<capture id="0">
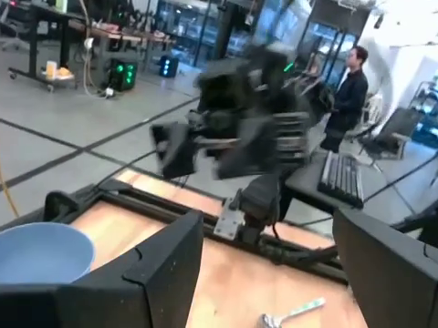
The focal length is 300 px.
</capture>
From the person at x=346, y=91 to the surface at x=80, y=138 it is 2.83 m.
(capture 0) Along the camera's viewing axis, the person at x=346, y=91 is 3.24 m out.
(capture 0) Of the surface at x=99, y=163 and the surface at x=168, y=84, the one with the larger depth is the surface at x=168, y=84.
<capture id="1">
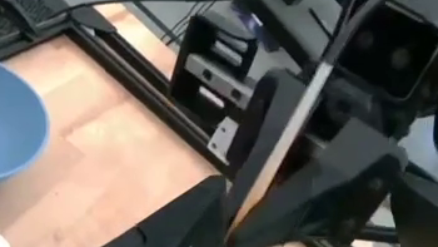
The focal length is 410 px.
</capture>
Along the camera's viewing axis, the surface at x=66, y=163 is 0.52 m out.
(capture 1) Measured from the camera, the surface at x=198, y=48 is 0.22 m away.
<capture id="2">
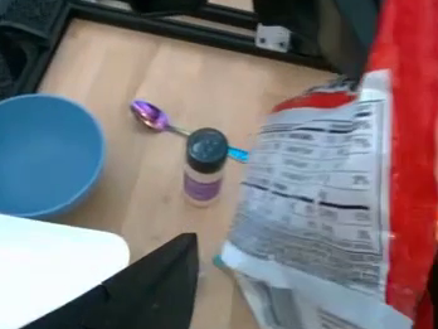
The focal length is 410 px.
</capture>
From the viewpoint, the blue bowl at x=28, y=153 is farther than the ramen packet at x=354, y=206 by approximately 0.41 m.
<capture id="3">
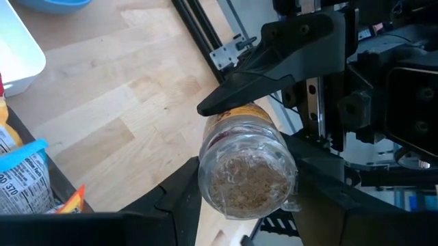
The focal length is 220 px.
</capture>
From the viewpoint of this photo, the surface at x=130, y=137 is 0.41 m away.
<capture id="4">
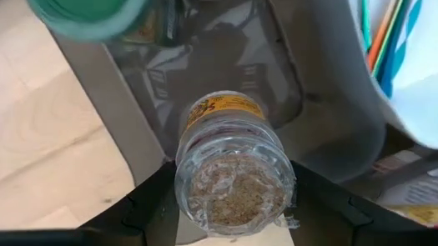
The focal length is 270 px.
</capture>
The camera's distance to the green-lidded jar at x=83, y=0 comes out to 0.09 m.
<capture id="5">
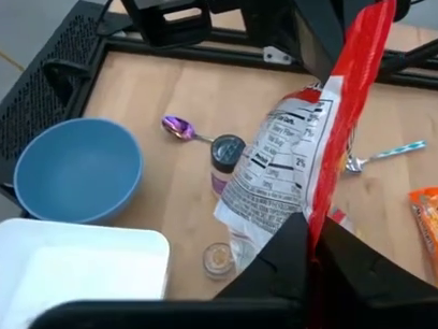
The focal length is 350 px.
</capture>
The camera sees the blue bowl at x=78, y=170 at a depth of 0.52 m.
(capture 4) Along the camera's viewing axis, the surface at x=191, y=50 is 0.20 m out.
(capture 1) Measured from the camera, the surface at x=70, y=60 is 0.63 m away.
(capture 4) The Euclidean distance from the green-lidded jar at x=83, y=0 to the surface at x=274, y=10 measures 0.14 m.
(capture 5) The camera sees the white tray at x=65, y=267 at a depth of 0.47 m.
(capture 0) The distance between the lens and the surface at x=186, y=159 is 0.32 m.
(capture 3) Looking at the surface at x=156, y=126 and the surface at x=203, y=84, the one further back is the surface at x=203, y=84.
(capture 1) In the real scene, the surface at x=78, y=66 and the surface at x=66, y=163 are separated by 0.17 m, point to point.
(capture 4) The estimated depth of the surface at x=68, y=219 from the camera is 0.24 m.
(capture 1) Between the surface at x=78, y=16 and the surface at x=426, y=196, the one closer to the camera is the surface at x=426, y=196.
